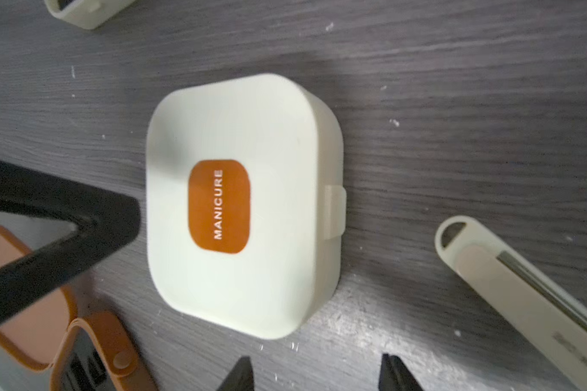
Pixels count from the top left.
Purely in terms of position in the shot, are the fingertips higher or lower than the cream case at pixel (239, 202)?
lower
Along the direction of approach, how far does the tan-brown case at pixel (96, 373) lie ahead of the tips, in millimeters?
78
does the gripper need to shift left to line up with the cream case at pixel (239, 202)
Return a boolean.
true
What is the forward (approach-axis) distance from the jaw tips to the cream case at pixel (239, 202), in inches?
1.7
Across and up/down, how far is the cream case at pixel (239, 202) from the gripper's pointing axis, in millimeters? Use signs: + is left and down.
[38, -35]
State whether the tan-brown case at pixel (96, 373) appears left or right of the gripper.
left
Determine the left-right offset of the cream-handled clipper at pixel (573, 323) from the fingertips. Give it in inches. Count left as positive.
-3.1
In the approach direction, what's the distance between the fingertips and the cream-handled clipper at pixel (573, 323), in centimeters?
0.5
